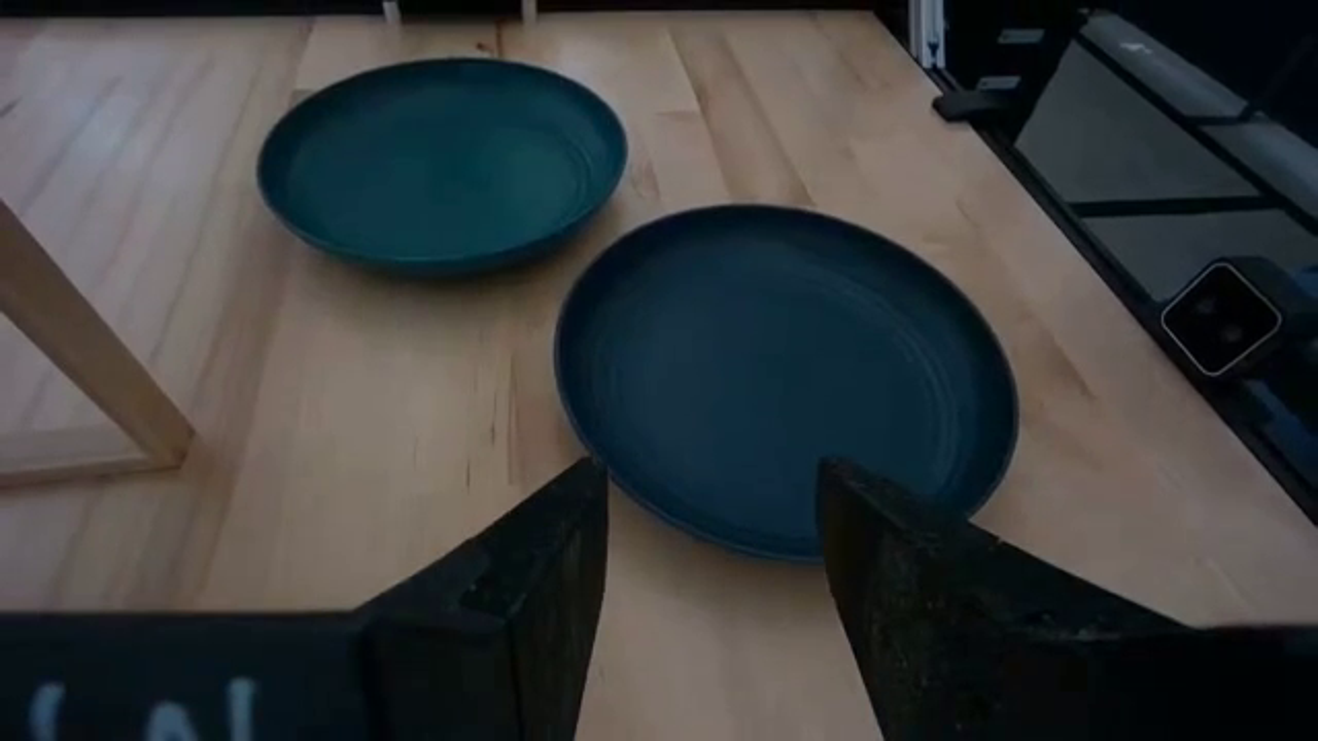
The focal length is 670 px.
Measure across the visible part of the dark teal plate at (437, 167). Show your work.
Actual size ~ 19.2 cm
Edges: (258, 167), (622, 167)
Size in the image = 622 - 258 = 364 px
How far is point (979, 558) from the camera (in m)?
0.070
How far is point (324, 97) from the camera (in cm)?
39.1
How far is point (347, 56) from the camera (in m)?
0.489
